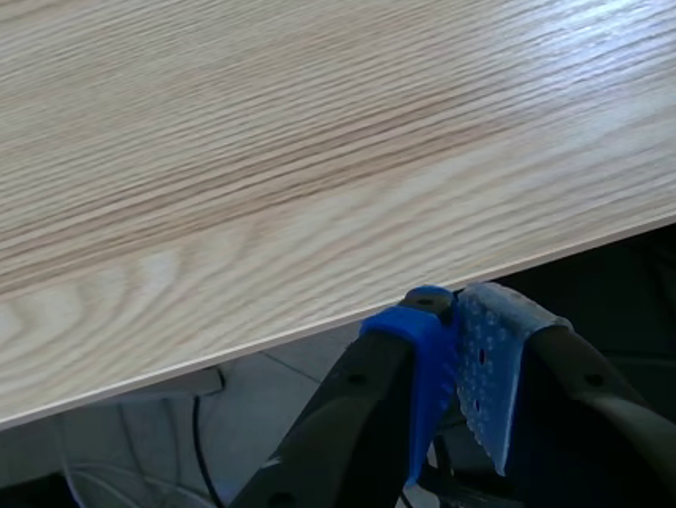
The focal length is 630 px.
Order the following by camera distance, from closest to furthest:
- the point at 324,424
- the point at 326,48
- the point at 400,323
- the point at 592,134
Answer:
the point at 324,424 < the point at 400,323 < the point at 592,134 < the point at 326,48

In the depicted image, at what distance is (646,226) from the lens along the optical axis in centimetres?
16.4

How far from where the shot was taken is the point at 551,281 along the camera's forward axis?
0.380m

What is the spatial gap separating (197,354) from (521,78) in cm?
12.1

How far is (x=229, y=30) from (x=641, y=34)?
0.121 m

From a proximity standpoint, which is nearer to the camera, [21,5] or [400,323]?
[400,323]

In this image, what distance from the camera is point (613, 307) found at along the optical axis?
368 mm

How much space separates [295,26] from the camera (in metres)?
0.193

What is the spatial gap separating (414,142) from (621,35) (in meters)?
0.065

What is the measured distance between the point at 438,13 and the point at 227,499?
0.881 metres

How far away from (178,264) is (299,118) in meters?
0.055

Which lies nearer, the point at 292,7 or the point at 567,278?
the point at 292,7

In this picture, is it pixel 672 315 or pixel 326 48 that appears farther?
pixel 672 315

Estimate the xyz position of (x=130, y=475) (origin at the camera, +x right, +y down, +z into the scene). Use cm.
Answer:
(-31.1, 33.6, 96.3)

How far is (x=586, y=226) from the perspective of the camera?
16.4 centimetres

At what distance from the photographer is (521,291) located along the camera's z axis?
0.383 metres

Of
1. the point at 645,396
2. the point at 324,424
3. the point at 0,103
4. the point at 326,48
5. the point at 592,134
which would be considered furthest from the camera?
the point at 645,396

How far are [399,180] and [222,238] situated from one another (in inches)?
2.11

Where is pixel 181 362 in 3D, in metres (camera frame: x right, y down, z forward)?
(-0.044, 0.031, 0.182)

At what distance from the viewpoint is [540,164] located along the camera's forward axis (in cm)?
16.9

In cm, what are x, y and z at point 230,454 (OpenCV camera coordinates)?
(-15.8, 29.9, 93.4)

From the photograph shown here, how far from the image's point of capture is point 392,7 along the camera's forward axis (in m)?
0.187

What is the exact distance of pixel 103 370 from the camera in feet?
0.612
